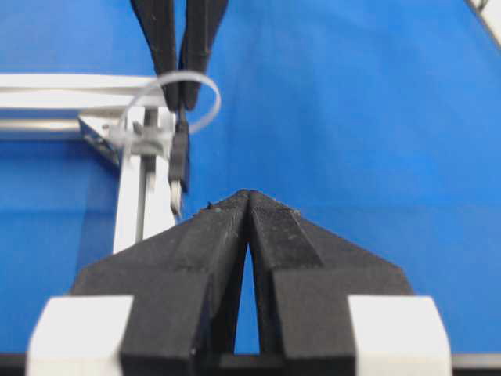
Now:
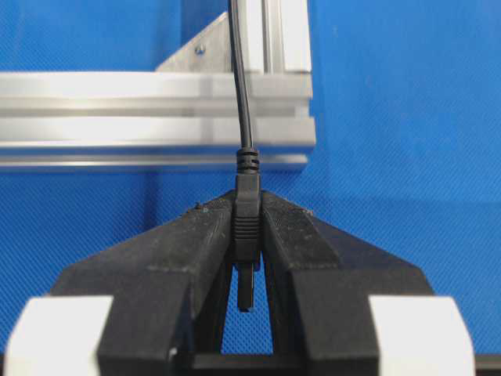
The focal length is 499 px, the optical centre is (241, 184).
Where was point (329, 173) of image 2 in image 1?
out of view
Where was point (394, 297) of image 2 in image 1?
on the gripper
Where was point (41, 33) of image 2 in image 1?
out of view
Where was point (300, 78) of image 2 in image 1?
out of view
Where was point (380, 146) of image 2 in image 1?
out of view
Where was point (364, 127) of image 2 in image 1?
out of view
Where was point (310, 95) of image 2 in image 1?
out of view
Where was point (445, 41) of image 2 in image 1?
out of view
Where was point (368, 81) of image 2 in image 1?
out of view
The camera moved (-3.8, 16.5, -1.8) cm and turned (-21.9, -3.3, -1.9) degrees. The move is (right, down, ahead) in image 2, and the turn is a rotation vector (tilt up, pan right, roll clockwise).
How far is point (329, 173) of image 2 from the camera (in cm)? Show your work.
In image 1: out of view, so can't triangulate
Depth by eye ≈ 20.9 cm
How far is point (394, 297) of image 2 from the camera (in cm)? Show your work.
In image 1: it moves with the camera, so can't triangulate
Depth by eye ≈ 6.8 cm
